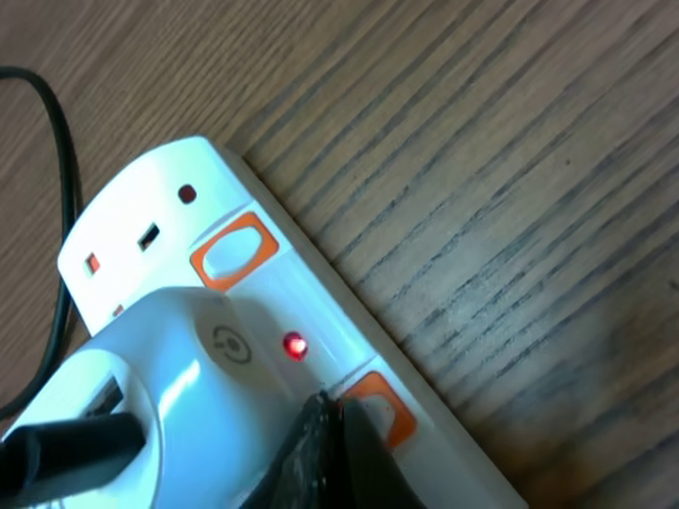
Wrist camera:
Q1. What distance separates the white adapter at pixel (161, 382) from the camera? Tell me briefly.
A1. About 7.9 centimetres.

Q2. What is the depth value of the red light at pixel (297, 347)? Tell me briefly.
A2. Depth: 10.8 centimetres.

Q3. Estimate how far from the lens point (290, 366) is. Tell me briefly.
A3. It's about 10.5 centimetres away.

Q4. Looking at this photo, would you say point (460, 122) is nearer to the camera than point (160, 304)? (yes/no)
A4. No

Q5. Who's farther from the camera here, point (33, 357) or point (74, 468)? Tell me briefly.
A5. The farther one is point (33, 357).

Q6. Judging by depth only, is point (545, 44) nearer to the viewer than point (277, 143)? (yes/no)
A6. Yes

